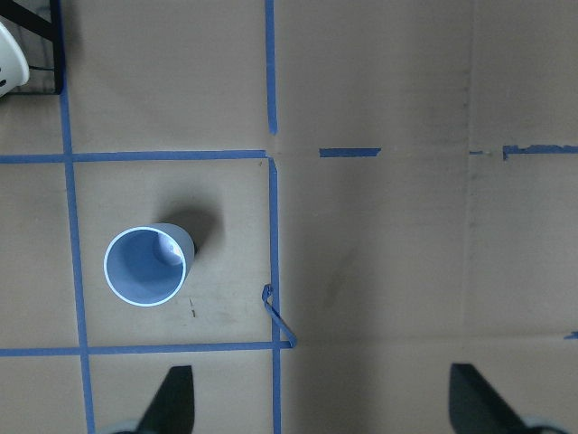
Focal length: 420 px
| depth to the surface at (526,127) | 50.2 centimeters |
| depth to the surface at (90,199) | 49.7 centimeters |
| depth to the surface at (245,391) | 53.6 centimeters |
| depth to the surface at (306,256) | 51.5 centimeters |
